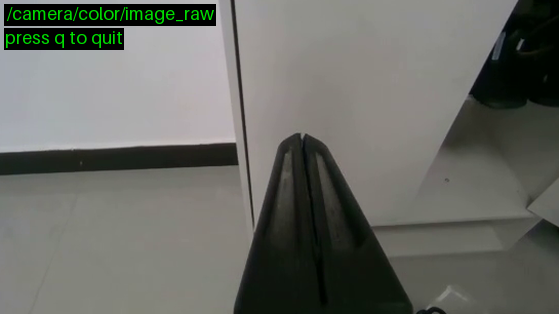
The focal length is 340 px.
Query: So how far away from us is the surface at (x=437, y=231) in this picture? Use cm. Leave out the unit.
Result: 55.1
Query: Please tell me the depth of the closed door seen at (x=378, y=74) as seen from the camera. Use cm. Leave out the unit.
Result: 26.9
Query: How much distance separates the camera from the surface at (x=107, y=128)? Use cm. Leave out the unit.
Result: 54.6
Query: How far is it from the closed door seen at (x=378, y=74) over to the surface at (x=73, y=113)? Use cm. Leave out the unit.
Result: 48.0
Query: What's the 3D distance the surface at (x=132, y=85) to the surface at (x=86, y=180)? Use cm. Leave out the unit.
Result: 22.3
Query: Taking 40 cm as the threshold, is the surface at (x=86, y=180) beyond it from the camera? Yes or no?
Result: Yes.
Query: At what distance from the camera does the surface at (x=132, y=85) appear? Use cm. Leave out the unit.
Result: 49.7
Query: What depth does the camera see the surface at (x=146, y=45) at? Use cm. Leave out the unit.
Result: 45.7
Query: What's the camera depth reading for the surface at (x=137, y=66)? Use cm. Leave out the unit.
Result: 47.6
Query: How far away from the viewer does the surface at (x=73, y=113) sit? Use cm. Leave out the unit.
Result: 52.2
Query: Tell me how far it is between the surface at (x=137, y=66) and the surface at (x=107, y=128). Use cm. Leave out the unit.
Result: 13.6
